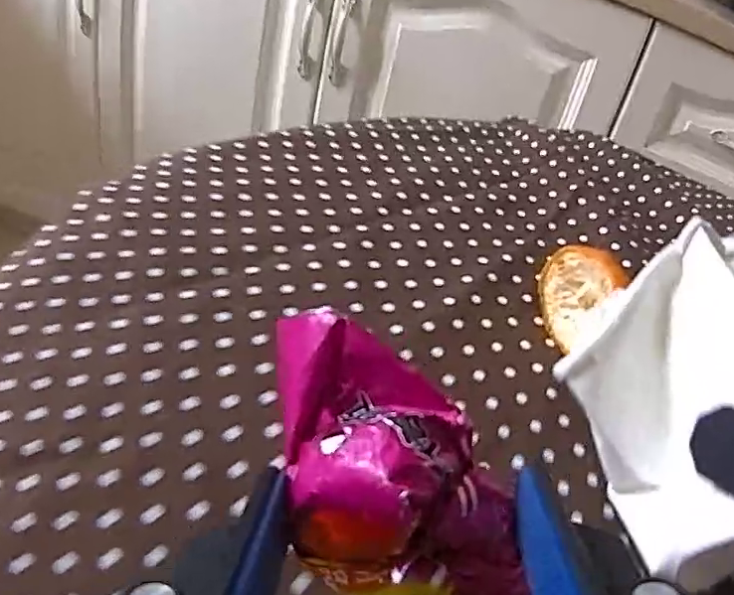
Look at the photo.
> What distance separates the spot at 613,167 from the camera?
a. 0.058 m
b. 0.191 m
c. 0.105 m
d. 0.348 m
d
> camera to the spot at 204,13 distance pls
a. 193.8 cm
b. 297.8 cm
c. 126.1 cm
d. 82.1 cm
d
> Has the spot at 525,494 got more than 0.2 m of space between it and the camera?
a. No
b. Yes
a
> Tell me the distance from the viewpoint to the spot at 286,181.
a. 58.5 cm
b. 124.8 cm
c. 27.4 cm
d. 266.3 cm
c
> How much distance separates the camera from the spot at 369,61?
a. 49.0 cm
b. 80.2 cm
b
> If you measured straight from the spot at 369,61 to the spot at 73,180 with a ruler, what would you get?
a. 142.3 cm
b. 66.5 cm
b
